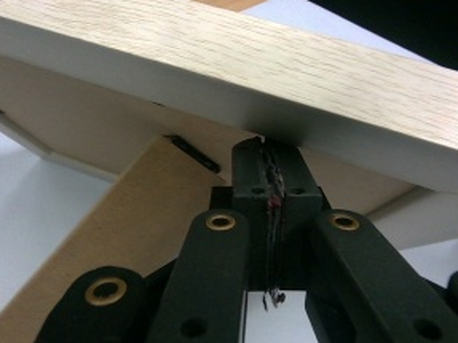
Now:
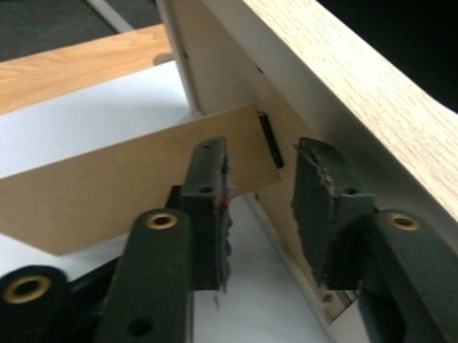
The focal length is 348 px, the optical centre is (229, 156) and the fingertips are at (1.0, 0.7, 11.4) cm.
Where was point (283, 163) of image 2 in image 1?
[219, 168]
